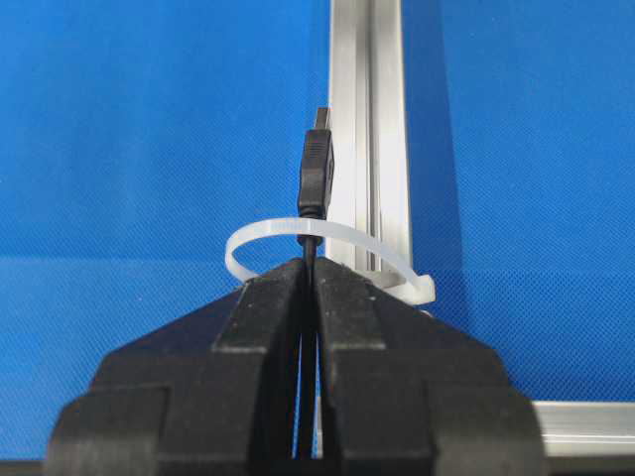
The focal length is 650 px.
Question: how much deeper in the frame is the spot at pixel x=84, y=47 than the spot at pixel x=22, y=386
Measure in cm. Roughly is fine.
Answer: 8 cm

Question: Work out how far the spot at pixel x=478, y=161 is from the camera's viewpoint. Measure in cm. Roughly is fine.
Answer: 26 cm

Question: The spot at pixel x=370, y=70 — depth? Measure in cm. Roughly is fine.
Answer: 26 cm

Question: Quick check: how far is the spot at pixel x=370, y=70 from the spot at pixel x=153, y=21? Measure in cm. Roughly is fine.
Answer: 12 cm

